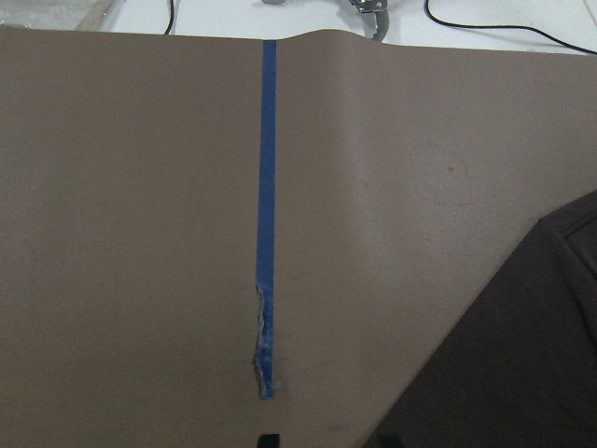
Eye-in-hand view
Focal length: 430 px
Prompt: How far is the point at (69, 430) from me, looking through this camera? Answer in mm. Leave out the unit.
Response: 202

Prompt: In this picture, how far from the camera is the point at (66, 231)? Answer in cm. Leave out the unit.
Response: 24.9

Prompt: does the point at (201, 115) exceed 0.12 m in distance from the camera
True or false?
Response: true

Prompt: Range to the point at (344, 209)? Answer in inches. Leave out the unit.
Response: 10.5

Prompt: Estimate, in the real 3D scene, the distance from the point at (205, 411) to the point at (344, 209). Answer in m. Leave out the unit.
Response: 0.137

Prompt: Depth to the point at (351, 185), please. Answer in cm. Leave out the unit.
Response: 27.7

